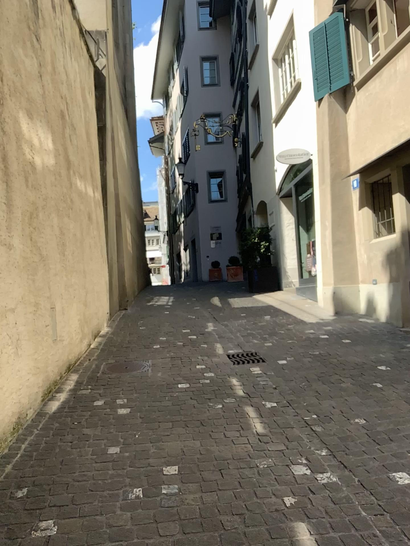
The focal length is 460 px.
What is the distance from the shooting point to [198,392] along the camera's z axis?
13.0 feet

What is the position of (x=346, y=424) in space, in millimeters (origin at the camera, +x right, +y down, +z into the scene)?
(987, 1079, 3234)

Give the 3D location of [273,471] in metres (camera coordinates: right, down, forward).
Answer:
(0.38, 1.14, 2.61)

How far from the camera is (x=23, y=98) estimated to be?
395 cm

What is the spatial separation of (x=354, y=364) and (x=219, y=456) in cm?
225

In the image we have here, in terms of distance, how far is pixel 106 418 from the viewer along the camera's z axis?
340cm

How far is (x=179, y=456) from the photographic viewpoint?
278cm

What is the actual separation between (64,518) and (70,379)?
2176mm

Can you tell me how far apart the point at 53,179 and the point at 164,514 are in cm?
353

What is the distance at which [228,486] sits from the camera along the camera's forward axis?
2.45 metres

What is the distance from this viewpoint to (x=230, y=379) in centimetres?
432

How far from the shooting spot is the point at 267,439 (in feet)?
9.92

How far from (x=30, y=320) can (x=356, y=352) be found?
3346 mm

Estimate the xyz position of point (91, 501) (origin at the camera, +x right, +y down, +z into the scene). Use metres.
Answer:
(-0.58, 1.17, 2.33)

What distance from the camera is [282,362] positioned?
4797 mm

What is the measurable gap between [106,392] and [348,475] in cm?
217

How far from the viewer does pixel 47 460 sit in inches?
109
